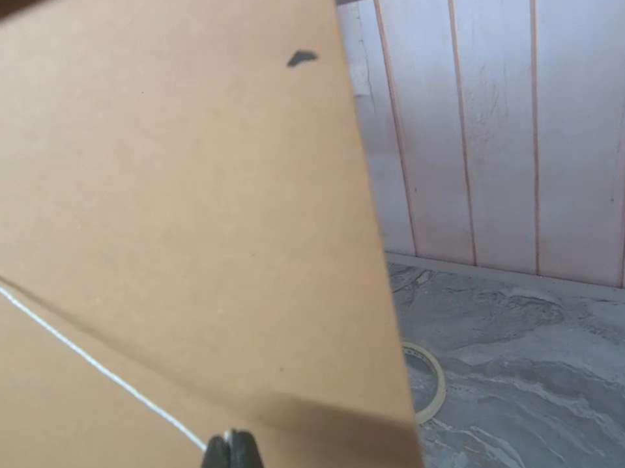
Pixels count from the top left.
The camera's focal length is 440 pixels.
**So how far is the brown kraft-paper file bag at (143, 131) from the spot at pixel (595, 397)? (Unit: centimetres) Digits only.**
49.9

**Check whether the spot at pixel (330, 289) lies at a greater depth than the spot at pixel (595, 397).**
No.

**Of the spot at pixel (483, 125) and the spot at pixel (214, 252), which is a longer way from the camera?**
spot at pixel (483, 125)

